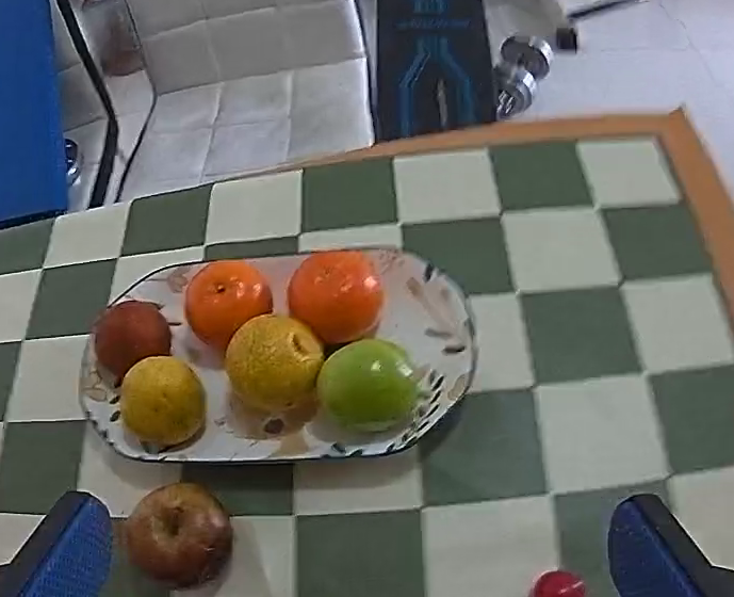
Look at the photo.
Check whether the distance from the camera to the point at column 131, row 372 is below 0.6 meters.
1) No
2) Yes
2
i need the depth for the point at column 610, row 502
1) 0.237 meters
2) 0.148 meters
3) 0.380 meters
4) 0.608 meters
3
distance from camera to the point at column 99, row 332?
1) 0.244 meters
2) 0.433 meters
2
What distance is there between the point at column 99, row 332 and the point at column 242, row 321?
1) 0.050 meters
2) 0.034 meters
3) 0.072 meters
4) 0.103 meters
4
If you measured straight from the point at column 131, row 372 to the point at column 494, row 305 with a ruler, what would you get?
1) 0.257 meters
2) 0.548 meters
1
